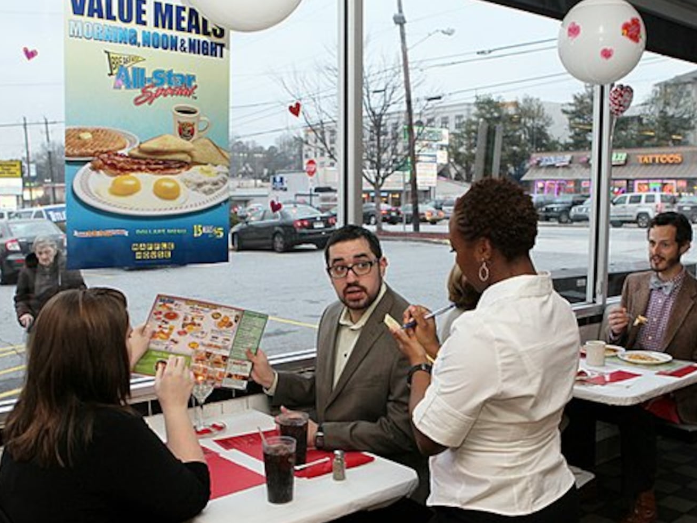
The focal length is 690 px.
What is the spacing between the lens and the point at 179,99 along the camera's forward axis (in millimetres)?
2795

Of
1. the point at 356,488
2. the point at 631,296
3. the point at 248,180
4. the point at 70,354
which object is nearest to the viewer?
the point at 70,354

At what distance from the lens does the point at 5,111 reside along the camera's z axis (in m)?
2.54

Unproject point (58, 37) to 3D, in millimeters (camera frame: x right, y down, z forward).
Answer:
(-1067, -823, 2525)

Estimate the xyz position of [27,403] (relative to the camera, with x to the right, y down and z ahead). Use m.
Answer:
(-0.76, 0.34, 1.62)

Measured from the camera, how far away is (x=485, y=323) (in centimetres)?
153

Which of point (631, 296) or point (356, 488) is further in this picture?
point (631, 296)

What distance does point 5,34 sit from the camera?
2.47 m

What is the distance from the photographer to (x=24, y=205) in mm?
2559

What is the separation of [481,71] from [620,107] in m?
1.27

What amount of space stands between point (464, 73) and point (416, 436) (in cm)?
293

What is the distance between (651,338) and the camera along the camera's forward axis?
3.79 m

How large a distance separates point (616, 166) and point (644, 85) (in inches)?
30.3

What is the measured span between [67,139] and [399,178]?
5.90ft

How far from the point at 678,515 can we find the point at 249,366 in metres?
2.47

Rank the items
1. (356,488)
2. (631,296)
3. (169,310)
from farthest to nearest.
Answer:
(631,296)
(169,310)
(356,488)

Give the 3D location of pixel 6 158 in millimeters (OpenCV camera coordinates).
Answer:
(-1263, -378, 2534)

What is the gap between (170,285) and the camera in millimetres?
2913

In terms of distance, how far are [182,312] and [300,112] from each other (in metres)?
1.44

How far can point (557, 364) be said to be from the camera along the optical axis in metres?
1.59

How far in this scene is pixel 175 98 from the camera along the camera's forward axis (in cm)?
278

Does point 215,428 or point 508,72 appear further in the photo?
point 508,72

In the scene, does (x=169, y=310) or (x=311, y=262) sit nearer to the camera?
(x=169, y=310)
